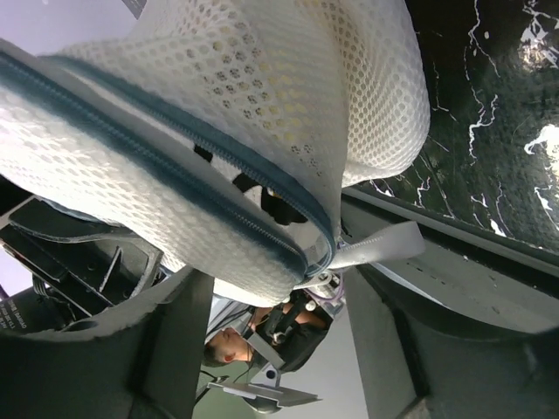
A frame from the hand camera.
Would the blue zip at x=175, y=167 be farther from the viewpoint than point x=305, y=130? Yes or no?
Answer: No.
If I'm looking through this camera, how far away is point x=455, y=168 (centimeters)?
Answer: 19.2
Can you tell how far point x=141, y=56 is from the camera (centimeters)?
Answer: 9.1
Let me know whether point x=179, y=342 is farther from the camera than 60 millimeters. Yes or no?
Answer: Yes.
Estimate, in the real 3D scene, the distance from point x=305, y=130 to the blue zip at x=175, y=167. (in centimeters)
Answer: 4.3
